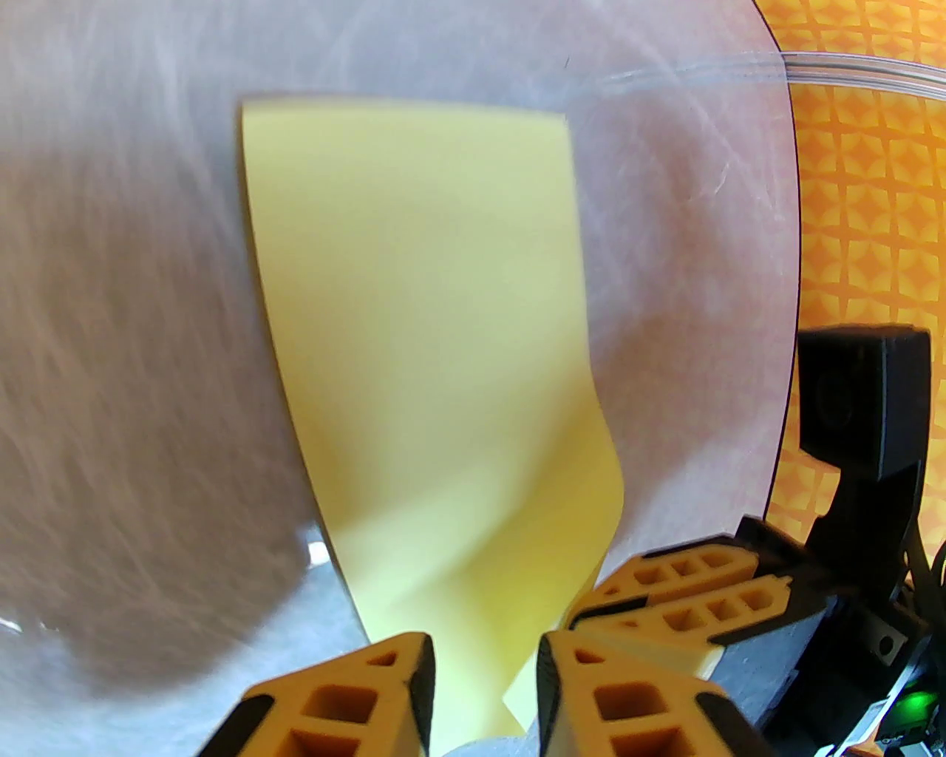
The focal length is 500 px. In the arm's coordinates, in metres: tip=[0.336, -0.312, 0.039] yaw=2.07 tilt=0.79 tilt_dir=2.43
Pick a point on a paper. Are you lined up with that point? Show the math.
Paper: at (420, 331)
Going straight down, the gripper lands at: (366, 575)
Offset right in the image: about 0.017 m
Offset up in the image: about 0.056 m
Image right, in the arm's axes = (cos(yaw), sin(yaw)) = (cos(2.07), sin(2.07)) = (-0.479, 0.878)
Image up, in the arm's axes = (-sin(yaw), cos(yaw)) = (-0.878, -0.479)
Move = offset right * image right + offset up * image up = 0.017 * (-0.479, 0.878) + 0.056 * (-0.878, -0.479) = (-0.057, -0.012) m
New position = tip + move = (0.336, -0.312) + (-0.057, -0.012) = (0.279, -0.324) m
Length of the move = sqrt((-0.057)^2 + (-0.012)^2) = 0.058 m
Lined up (within 0.02 m)? 0.058 >= 0.02, so no
